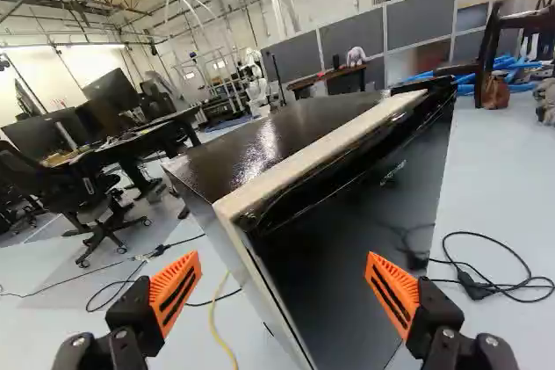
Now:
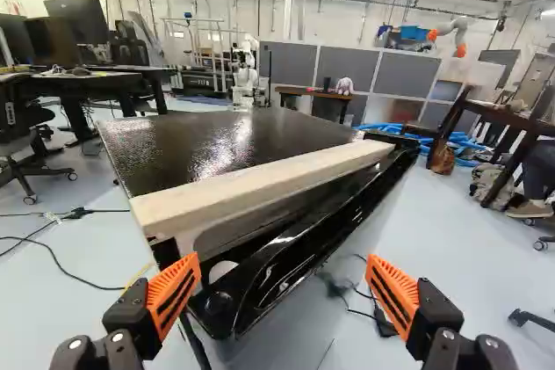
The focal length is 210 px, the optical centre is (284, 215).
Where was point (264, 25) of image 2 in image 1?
[260, 33]
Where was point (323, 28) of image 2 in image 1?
[316, 10]
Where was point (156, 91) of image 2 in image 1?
[188, 131]
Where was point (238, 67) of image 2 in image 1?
[248, 82]
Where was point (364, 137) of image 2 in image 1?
[391, 94]
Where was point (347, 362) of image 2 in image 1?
hidden
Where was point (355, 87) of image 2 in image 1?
[367, 53]
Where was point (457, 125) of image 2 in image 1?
[498, 49]
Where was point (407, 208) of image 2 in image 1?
[466, 158]
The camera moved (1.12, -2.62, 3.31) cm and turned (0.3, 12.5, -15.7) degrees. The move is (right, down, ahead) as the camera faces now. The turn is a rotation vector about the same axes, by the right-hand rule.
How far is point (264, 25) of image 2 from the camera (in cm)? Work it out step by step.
Match in image 1: (260, 33)
Lens distortion: small
Without the rotation = (260, 33) rotated by (-0.3, -12.5, 15.7) degrees = (265, 25)
Disparity in x = 265 − 264 = 1 px, too small to triangulate
Depth ≈ 580.9 cm
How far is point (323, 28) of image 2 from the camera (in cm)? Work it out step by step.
Match in image 1: (316, 10)
Lens distortion: small
Without the rotation = (316, 10) rotated by (-0.3, -12.5, 15.7) degrees = (322, 29)
Disparity in x = 322 − 323 = -1 px, too small to triangulate
Depth ≈ 613.4 cm
